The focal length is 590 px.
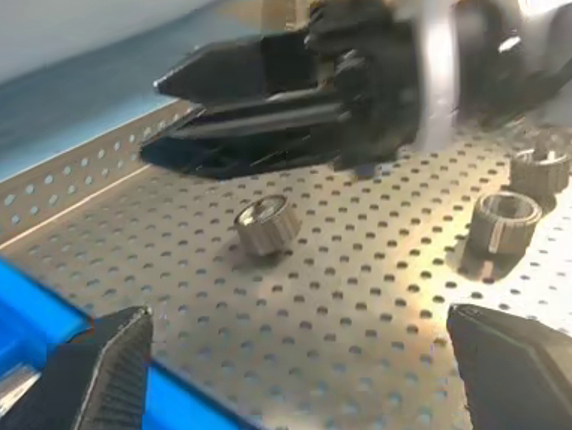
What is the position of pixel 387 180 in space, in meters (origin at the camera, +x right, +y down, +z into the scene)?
(0.071, -0.023, 0.430)

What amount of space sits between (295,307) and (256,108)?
0.122m

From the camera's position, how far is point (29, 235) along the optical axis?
38.1 cm

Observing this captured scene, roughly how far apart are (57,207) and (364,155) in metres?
0.243

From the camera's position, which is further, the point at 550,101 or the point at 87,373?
the point at 550,101

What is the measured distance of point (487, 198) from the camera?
363 millimetres

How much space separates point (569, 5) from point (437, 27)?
0.161 ft

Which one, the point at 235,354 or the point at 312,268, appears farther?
the point at 312,268

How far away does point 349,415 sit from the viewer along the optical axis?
0.837 ft

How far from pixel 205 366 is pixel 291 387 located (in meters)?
0.044

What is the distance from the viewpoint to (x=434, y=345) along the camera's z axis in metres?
0.294

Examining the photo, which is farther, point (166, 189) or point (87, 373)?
point (166, 189)

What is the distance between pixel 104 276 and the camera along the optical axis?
0.344 meters

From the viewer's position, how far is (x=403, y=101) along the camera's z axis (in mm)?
236

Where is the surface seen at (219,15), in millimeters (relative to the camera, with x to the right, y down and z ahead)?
(-88, -259, 792)

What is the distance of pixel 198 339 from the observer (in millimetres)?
296

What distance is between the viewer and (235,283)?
1.096 ft

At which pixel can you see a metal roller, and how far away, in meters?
[268, 225], 0.338 meters
